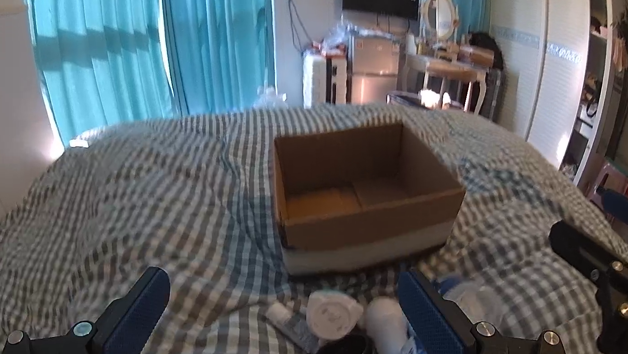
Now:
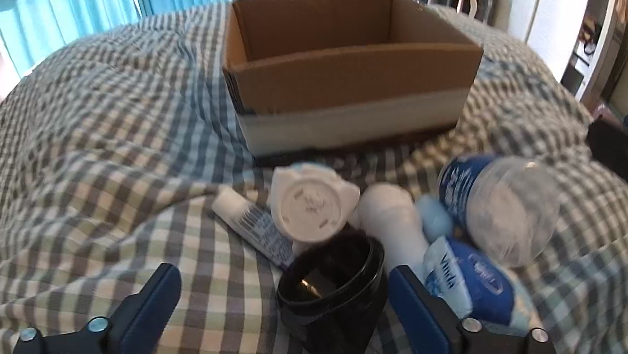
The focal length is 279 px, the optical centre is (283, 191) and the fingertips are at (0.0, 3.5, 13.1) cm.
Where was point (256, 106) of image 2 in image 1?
[297, 245]
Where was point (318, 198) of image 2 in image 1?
[336, 314]
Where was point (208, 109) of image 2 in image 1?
[253, 228]
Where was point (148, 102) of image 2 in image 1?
[205, 217]
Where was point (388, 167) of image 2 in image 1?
[389, 282]
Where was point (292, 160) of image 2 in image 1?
[318, 278]
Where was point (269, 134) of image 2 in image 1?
[304, 261]
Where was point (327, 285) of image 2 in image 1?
out of view
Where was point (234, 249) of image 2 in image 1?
[280, 341]
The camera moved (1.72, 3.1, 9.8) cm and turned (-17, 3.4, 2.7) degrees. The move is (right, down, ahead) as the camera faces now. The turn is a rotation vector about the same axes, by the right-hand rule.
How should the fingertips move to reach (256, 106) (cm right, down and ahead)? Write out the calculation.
In image 1: (297, 245)
Lens distortion: too large to triangulate
Depth by eye ≈ 19.5 cm
Right of the camera ≈ -1.9 cm
Down from the camera ≈ -6.2 cm
Offset = (right, down, depth) − fingertips = (-1.9, -6.2, 19.5) − (0.0, 3.5, 13.1) = (-1.9, -9.7, 6.4) cm
If I closed now, would that point be between the fingertips? no
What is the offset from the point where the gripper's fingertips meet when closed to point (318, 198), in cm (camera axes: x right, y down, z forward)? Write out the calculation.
In image 1: (336, 314)
Lens distortion: too large to triangulate
Depth by eye ≈ 15.8 cm
Right of the camera = (x − centre x) × depth ÷ focal length = (318 − 283) × 15.8 ÷ 279 = 2.0 cm
Down from the camera = (y − centre y) × depth ÷ focal length = (198 − 191) × 15.8 ÷ 279 = 0.4 cm
Offset = (right, down, depth) − fingertips = (2.0, 0.4, 15.8) − (0.0, 3.5, 13.1) = (2.0, -3.1, 2.7) cm
If I closed now, would that point be between the fingertips? no
